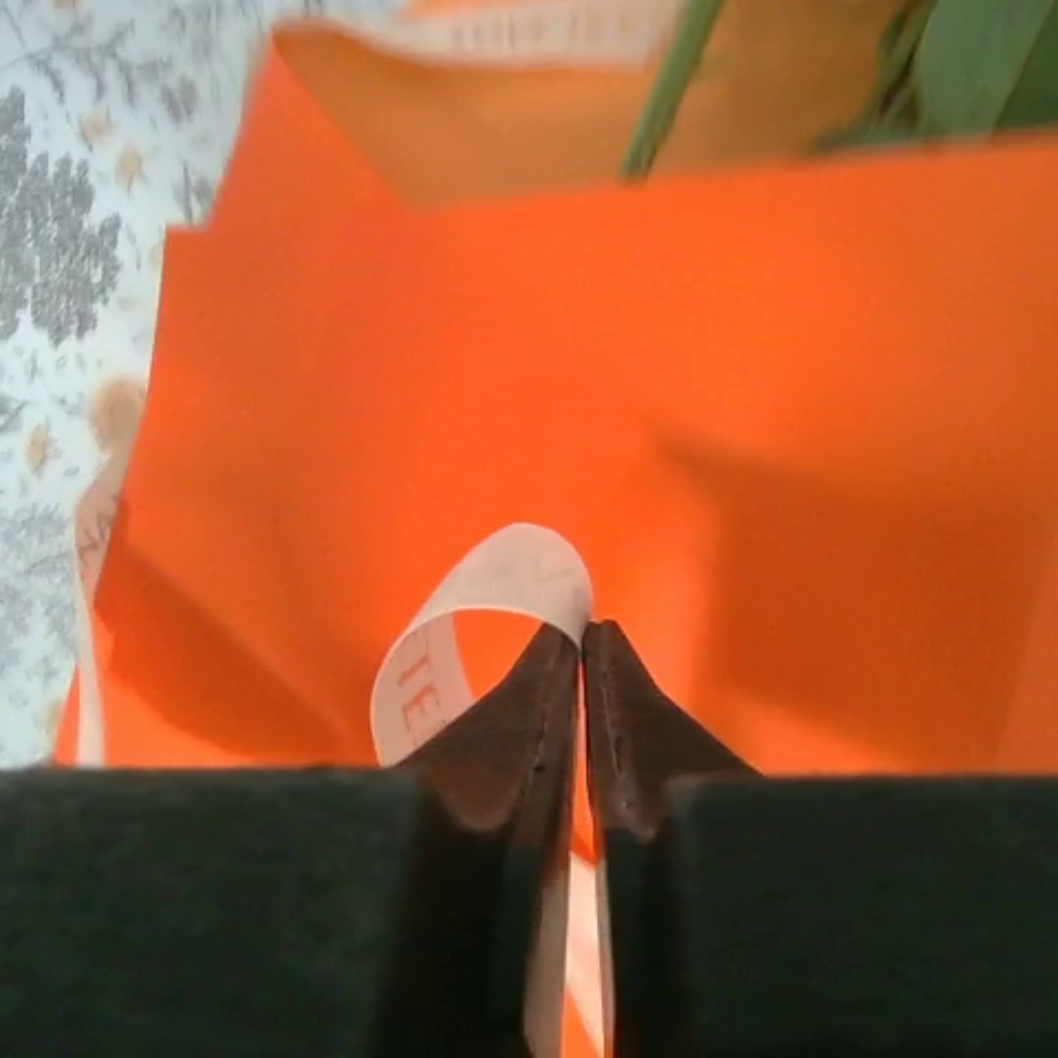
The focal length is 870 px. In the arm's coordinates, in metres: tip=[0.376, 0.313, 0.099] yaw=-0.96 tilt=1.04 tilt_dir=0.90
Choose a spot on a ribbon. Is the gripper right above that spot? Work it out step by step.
Ribbon: at (481, 596)
Going straight down, the gripper lands at: (646, 634)
Offset right in the image: about -0.016 m
Offset up in the image: about 0.007 m
Image right, in the arm's axes = (cos(yaw), sin(yaw)) = (cos(-0.96), sin(-0.96)) = (0.574, -0.819)
Image up, in the arm's axes = (-sin(yaw), cos(yaw)) = (0.819, 0.574)
Move = offset right * image right + offset up * image up = -0.016 * (0.574, -0.819) + 0.007 * (0.819, 0.574) = (-0.003, 0.017) m
Goal = tip + move = (0.376, 0.313) + (-0.003, 0.017) = (0.373, 0.330) m
Length of the move = sqrt((-0.003)^2 + 0.017^2) = 0.017 m
Lined up (within 0.02 m)? 0.017 < 0.02, so yes
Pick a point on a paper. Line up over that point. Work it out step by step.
Paper: at (873, 419)
Going straight down, the gripper lands at: (646, 634)
Offset right in the image: about 0.047 m
Offset up in the image: about 0.037 m
Image right, in the arm's axes = (cos(yaw), sin(yaw)) = (cos(-0.96), sin(-0.96)) = (0.574, -0.819)
Image up, in the arm's axes = (-sin(yaw), cos(yaw)) = (0.819, 0.574)
Move = offset right * image right + offset up * image up = 0.047 * (0.574, -0.819) + 0.037 * (0.819, 0.574) = (0.057, -0.017) m
Goal = tip + move = (0.376, 0.313) + (0.057, -0.017) = (0.433, 0.296) m
Length of the move = sqrt(0.057^2 + (-0.017)^2) = 0.059 m
Lined up before moving (within 0.02 m)? 0.059 >= 0.02, so no
